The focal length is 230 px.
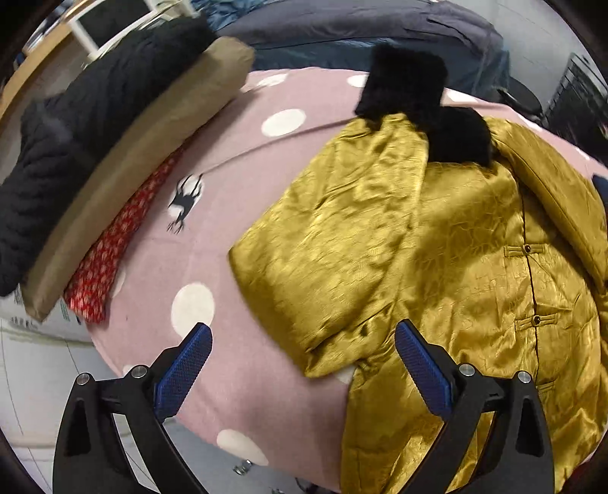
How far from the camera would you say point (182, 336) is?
0.841 feet

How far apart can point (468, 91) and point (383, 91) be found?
0.86 metres

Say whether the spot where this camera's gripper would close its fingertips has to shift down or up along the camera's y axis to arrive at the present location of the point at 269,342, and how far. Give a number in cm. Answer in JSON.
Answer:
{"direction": "down", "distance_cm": 5.6}

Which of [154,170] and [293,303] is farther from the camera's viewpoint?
[154,170]

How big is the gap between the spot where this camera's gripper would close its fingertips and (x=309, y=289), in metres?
0.04

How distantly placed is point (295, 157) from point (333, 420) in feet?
1.08

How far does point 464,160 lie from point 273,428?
1.131ft

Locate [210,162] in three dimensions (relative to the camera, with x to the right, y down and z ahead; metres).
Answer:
(-0.154, -0.158, 0.349)

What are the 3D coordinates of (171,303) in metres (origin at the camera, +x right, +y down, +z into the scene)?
(-0.178, 0.063, 0.277)

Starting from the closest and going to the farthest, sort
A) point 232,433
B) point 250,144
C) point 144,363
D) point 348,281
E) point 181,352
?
point 181,352
point 348,281
point 232,433
point 144,363
point 250,144

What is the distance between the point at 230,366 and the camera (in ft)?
0.76

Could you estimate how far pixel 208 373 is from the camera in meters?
0.23

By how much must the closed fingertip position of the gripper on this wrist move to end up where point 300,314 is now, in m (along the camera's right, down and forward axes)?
(-0.001, 0.009, 0.040)

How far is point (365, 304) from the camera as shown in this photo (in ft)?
0.54

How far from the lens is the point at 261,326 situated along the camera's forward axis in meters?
0.24

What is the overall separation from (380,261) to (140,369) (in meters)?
0.16

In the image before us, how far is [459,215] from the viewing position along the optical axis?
172 millimetres

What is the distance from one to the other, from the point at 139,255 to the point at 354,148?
35.8cm

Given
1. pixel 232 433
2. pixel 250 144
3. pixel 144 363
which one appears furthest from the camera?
pixel 250 144

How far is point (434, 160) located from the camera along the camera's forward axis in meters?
0.20

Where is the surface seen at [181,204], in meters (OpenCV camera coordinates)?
(-0.193, -0.082, 0.332)

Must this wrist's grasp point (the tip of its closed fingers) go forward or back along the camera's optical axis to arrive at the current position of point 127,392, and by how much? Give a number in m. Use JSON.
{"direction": "back", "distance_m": 0.081}

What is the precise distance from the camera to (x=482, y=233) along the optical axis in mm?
176

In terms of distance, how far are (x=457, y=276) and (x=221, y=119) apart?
0.47m

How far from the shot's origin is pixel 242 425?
8.04 inches

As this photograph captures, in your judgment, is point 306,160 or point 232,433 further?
point 306,160
